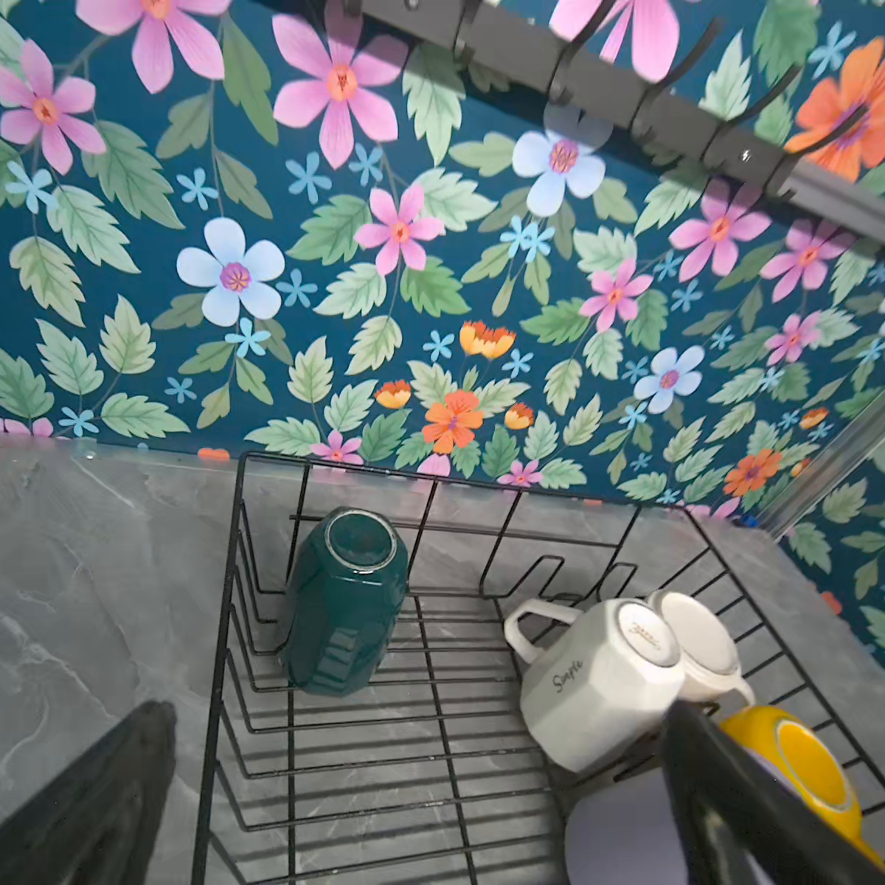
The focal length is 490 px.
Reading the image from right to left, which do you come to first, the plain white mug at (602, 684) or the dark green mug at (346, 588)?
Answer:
The plain white mug
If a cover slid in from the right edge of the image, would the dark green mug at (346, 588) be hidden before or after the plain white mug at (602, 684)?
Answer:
After
